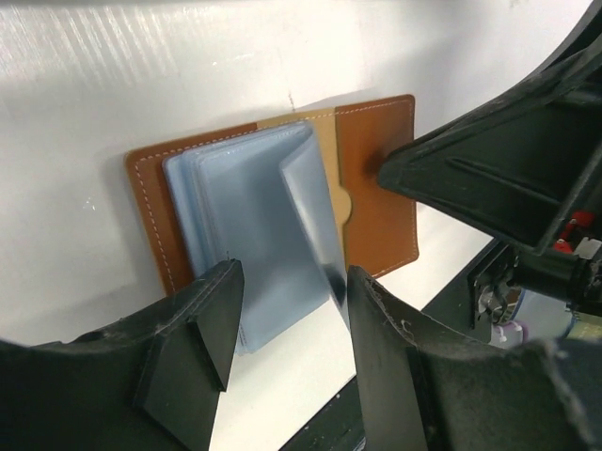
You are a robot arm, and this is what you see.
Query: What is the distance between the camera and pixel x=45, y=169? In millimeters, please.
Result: I'd say 117 mm.
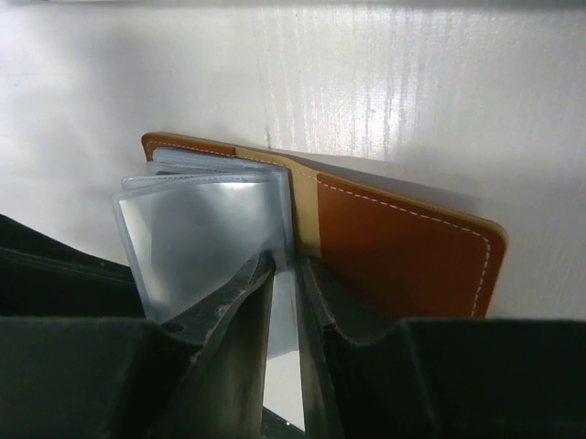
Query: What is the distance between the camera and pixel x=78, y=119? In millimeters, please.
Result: I'd say 213 mm.
